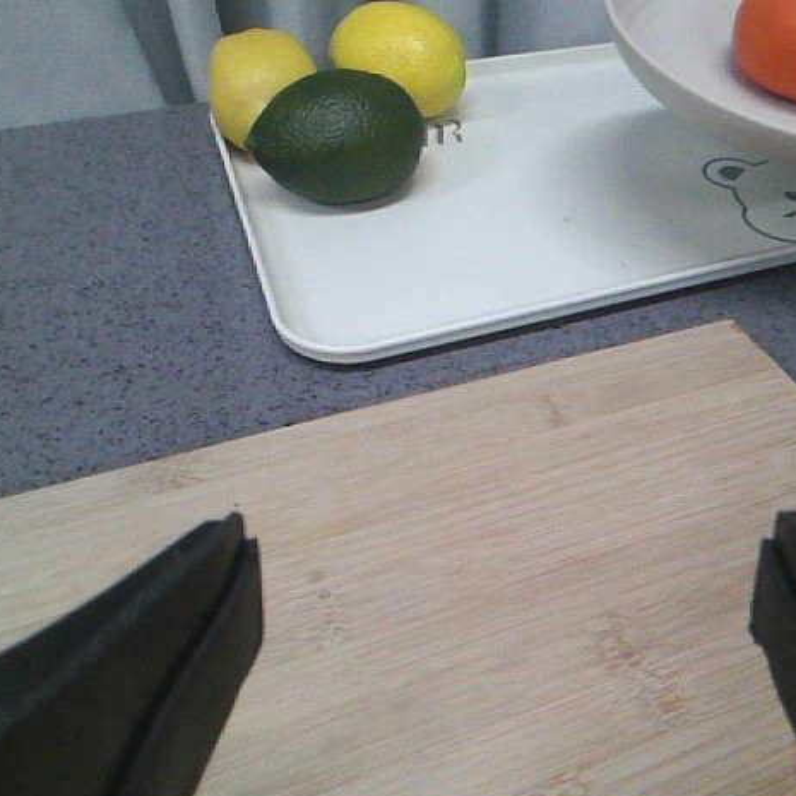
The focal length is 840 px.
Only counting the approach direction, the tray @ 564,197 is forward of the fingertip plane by 36.2 centimetres.
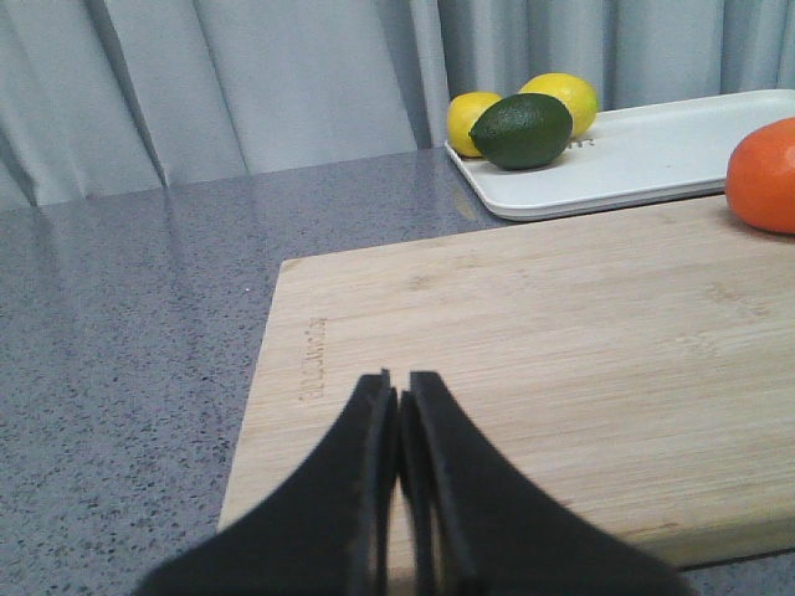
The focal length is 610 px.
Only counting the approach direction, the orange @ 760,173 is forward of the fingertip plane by 20.9 centimetres.
